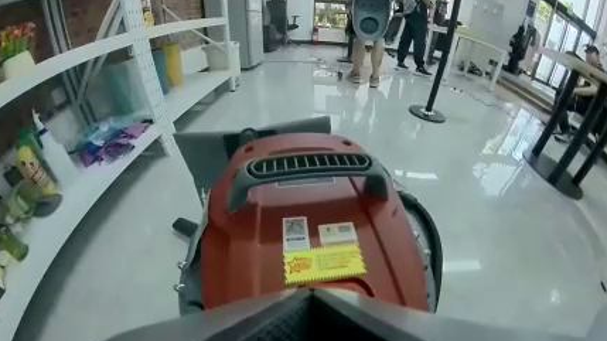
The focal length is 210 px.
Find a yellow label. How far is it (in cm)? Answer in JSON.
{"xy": [323, 265], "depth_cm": 15.2}
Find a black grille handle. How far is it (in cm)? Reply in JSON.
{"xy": [307, 167], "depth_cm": 16.2}
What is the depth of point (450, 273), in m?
0.574
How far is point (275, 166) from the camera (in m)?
0.161
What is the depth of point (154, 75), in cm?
74.6
